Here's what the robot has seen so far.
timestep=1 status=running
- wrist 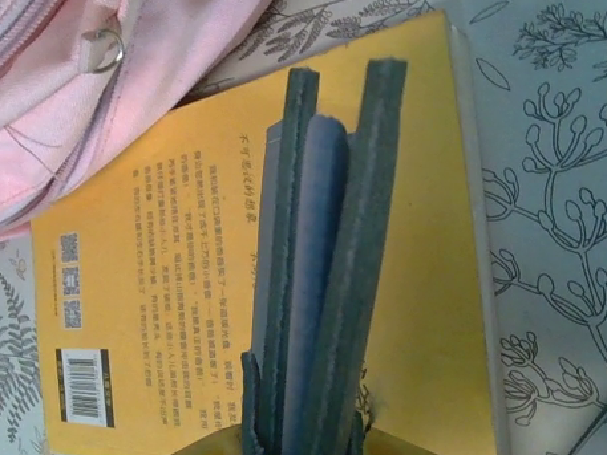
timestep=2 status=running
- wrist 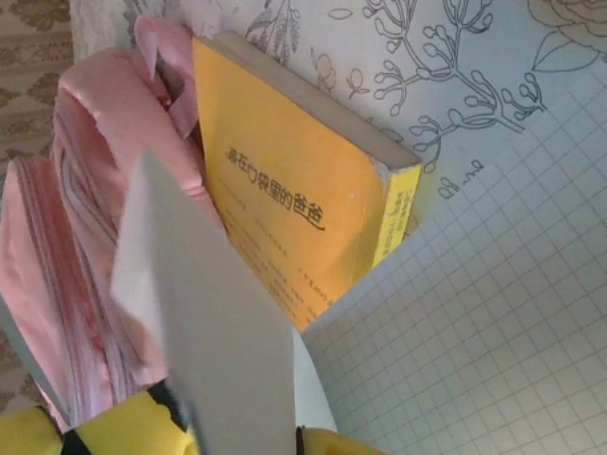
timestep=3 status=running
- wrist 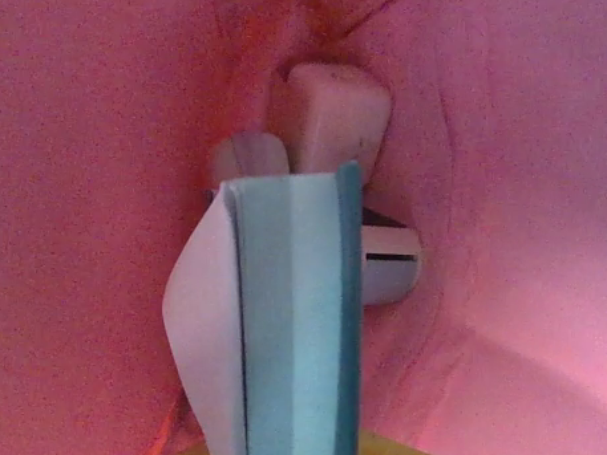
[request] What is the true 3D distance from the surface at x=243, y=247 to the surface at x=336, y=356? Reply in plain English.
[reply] approx 1.6 cm
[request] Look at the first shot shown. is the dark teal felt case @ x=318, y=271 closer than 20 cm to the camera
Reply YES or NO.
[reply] YES
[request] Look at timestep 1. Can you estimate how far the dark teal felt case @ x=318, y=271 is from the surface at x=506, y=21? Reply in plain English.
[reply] 12.5 cm or so.
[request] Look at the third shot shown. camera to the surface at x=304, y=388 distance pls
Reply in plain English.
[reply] Estimated at 5.5 cm.
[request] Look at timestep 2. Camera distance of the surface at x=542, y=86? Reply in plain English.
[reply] Looks like 12.9 cm.
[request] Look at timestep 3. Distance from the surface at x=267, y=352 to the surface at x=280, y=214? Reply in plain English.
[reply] 1.5 cm or so.
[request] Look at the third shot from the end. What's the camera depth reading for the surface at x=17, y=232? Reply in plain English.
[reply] Estimated at 26.3 cm.
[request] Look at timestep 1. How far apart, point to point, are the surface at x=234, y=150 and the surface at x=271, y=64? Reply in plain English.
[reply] About 3.8 cm apart.
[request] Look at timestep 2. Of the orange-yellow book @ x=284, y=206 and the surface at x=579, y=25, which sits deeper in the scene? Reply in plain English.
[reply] The orange-yellow book @ x=284, y=206 is the more distant one.
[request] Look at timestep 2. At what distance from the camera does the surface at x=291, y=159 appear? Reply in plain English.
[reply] That's 21.3 cm.
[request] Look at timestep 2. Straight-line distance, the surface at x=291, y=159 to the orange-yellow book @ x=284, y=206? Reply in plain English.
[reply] ~2.5 cm
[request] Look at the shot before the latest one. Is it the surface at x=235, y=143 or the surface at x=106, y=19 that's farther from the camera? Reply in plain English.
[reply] The surface at x=106, y=19 lies farther out.
